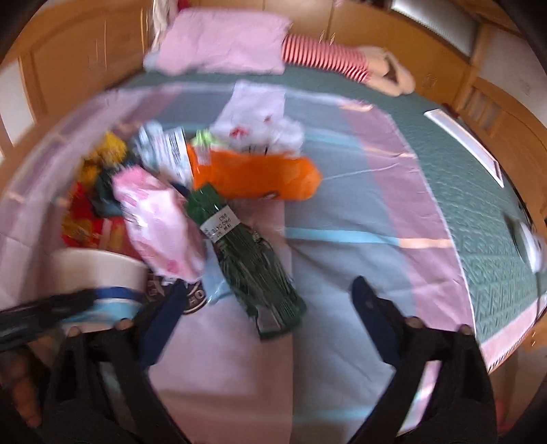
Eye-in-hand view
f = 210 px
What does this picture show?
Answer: A robot gripper is over a bed with striped bedding, where a pile of colorful crumpled wrappers and bags lies.
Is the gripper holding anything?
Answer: No, the dark jaws at the bottom of the picture are open with nothing held between them.
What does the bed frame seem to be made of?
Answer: Wood
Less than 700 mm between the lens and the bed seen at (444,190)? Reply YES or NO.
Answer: YES
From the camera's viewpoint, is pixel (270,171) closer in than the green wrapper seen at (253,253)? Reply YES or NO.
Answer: NO
